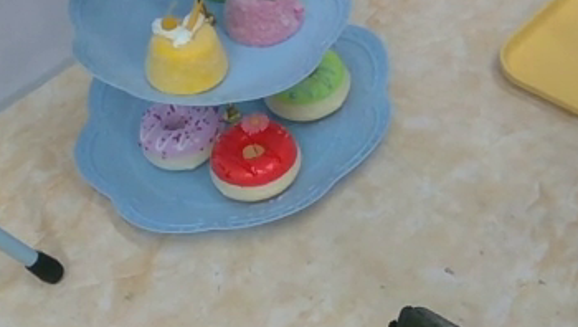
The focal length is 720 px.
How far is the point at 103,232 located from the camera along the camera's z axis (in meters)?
0.549

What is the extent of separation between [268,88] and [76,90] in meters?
0.270

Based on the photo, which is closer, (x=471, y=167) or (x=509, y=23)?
(x=471, y=167)

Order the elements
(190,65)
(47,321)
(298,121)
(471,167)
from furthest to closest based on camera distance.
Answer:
(298,121) > (471,167) > (47,321) > (190,65)

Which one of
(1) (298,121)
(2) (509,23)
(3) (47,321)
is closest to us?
(3) (47,321)

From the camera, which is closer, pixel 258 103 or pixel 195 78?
pixel 195 78

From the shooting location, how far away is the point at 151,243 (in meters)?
0.535

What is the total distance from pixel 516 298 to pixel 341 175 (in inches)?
5.74

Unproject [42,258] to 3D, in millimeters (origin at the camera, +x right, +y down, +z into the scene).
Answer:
(-185, 70, 510)

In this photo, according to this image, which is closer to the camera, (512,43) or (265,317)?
(265,317)

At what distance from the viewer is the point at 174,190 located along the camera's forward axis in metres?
0.556

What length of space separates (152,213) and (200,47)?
0.142 metres

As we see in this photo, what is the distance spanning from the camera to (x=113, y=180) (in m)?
0.564

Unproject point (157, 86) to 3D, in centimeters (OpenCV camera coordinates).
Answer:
(-8.8, -5.1, 47.3)

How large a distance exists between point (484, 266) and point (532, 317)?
4.5 cm

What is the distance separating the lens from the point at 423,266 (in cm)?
49.3

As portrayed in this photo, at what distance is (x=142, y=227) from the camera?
0.525 metres

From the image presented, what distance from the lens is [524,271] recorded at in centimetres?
48.1

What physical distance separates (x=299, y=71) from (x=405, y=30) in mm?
202

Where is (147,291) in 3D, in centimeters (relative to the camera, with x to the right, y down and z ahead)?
(-10.4, 9.3, 50.8)

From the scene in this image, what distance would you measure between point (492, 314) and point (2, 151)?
1.422 ft

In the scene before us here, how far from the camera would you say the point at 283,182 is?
529mm

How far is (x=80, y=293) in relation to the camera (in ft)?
1.688
